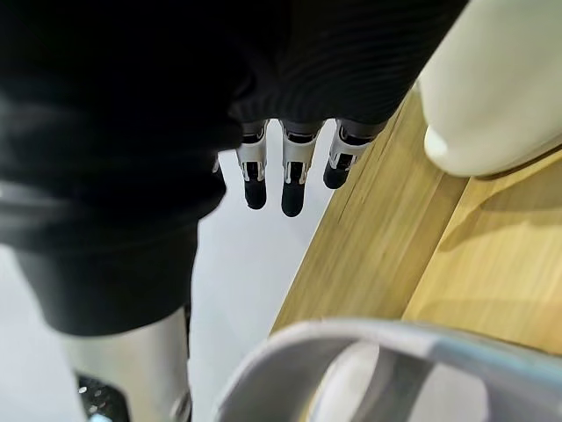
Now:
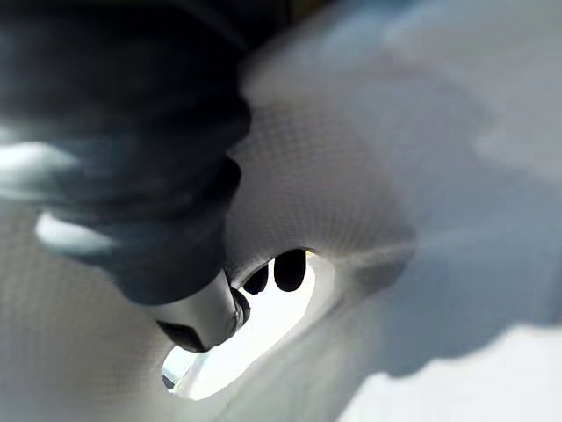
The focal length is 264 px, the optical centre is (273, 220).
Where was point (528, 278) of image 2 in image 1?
out of view
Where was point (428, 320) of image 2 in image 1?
out of view
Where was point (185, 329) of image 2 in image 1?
on the gripper
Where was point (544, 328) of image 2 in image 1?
out of view
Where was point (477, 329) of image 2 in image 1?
out of view
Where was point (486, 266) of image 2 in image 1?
out of view
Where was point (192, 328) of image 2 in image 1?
on the gripper
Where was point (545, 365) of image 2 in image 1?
out of view
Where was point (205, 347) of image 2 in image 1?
on the gripper
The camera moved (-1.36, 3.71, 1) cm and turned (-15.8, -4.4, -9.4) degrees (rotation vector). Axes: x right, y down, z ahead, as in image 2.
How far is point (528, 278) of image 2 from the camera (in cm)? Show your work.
Match in image 1: out of view, so can't triangulate
Depth by eye ≈ 5.8 cm
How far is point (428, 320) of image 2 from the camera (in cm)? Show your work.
Match in image 1: out of view, so can't triangulate
Depth by eye ≈ 7.1 cm
